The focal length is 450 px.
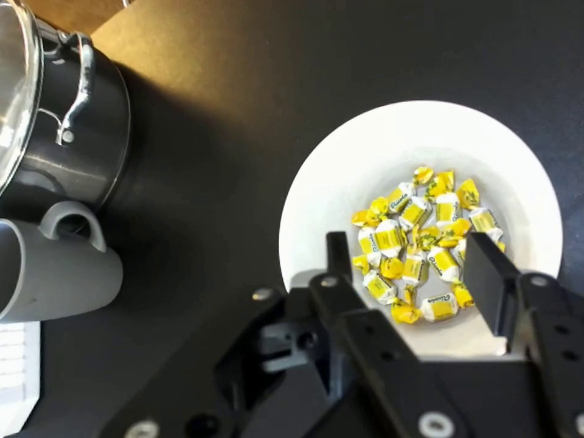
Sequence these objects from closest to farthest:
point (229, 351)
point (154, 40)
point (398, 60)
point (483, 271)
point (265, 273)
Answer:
point (229, 351), point (483, 271), point (398, 60), point (265, 273), point (154, 40)

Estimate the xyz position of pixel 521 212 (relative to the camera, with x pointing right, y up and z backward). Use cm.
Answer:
(12.9, 0.4, -24.1)

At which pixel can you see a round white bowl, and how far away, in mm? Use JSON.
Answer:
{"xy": [424, 124], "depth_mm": 268}

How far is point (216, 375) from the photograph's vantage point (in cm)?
9.1

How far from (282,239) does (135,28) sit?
37.4cm

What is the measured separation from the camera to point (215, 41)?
46.2 cm

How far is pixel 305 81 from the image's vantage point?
39.8 centimetres

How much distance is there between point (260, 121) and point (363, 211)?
0.150m

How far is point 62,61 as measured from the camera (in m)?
0.433

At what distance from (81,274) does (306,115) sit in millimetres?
248

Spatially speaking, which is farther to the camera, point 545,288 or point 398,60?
point 398,60

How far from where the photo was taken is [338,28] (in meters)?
0.389

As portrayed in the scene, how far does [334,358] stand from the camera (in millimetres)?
102

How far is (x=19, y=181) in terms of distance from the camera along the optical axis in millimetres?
416

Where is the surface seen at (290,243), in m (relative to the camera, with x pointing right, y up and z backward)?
(-0.001, -0.016, -0.288)

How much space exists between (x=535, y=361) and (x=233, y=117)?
382 mm

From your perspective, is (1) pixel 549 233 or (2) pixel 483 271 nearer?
(2) pixel 483 271

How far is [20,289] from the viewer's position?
372 mm
